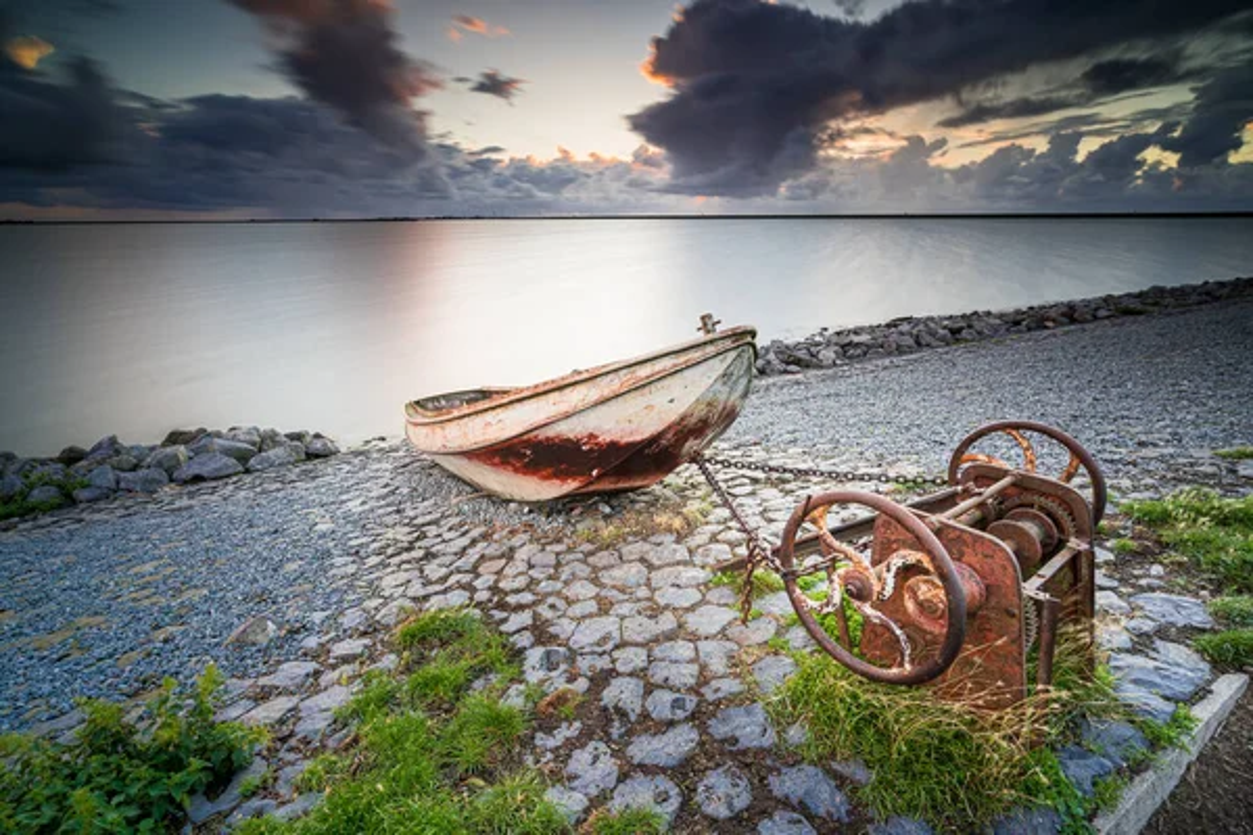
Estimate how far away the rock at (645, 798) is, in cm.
285.9
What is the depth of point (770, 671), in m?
3.600
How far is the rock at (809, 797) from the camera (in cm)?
277.0
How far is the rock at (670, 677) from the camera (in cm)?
367.6
